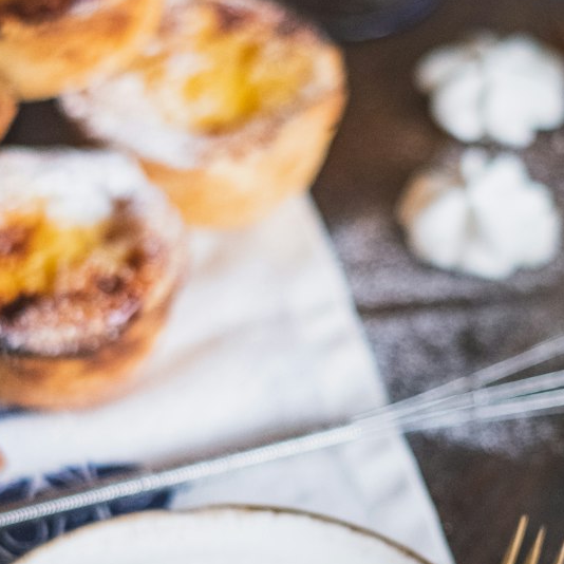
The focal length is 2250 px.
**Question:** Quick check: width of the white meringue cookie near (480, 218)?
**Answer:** Best guess: 5 cm.

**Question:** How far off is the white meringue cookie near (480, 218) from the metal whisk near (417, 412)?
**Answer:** I'd say 7 cm.

